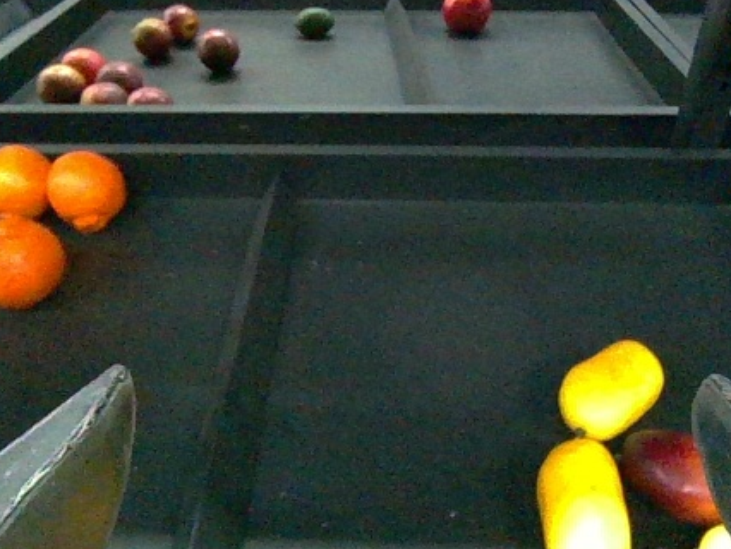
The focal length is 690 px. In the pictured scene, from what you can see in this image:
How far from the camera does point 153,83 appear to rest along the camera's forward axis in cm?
125.6

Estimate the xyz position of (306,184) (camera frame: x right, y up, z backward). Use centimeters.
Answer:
(-7.9, 12.1, -90.7)

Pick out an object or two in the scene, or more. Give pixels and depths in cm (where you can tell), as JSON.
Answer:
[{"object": "mangoes", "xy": [584, 513], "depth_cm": 49.3}, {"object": "dark red fruit", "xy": [675, 470]}]

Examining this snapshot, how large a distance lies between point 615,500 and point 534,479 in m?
0.07

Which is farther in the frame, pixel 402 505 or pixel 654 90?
pixel 654 90

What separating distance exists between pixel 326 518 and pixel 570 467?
0.633 ft

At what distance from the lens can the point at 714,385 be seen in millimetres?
99

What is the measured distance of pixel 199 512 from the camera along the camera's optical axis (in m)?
0.49

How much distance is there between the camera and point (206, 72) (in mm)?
1302

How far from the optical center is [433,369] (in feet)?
2.20

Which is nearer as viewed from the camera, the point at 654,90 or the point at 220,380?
the point at 220,380

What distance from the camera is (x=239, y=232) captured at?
0.86 metres

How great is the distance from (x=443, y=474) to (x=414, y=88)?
780 millimetres

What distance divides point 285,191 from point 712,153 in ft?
1.80

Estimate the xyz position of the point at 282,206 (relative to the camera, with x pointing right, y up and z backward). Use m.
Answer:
(-0.104, 0.085, -0.846)

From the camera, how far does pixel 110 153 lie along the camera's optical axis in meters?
0.90

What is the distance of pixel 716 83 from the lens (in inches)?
31.63

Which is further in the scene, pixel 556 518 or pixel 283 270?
pixel 283 270
